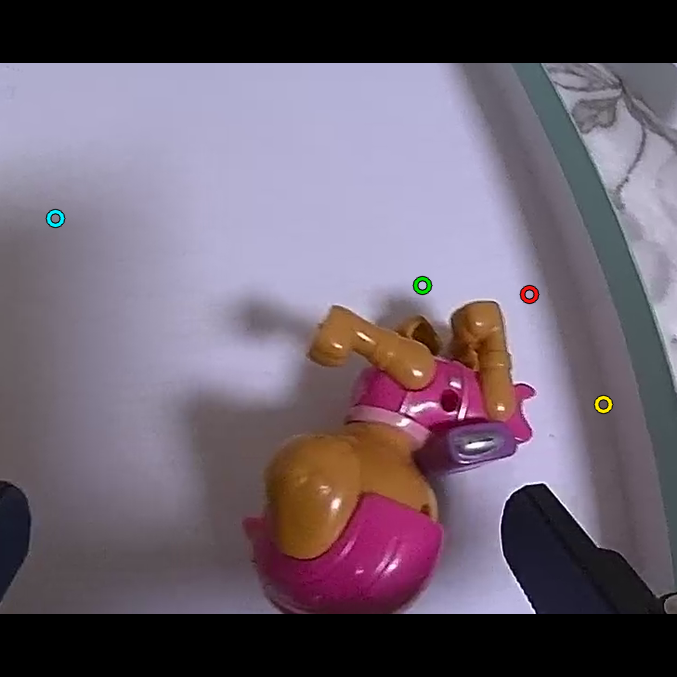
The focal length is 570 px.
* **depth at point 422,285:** 158 mm.
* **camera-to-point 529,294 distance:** 161 mm.
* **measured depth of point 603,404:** 148 mm.
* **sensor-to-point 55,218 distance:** 156 mm.
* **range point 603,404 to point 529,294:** 38 mm.
